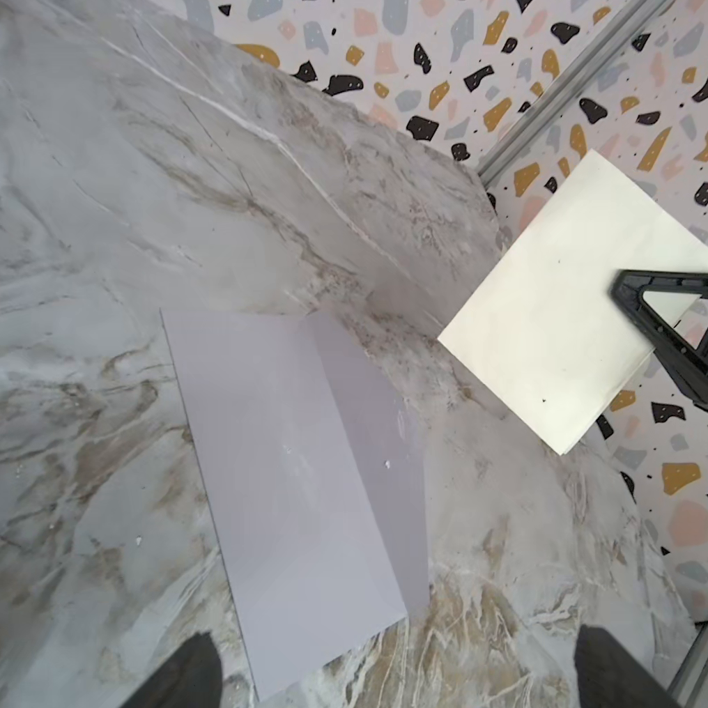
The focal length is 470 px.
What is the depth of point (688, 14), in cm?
62.1
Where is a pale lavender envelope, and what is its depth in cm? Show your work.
Location: (305, 429)
Edge pixels: (275, 315), (358, 644)
Span in pixels = √((358 − 275)² + (644 − 315)²) = 339 px
Physical span ≈ 21.8 cm
Depth = focal length × physical span / span in pixels = 470 × 21.8 / 339 = 30.2 cm
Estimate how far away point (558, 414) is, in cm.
25.9
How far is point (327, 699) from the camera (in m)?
0.257
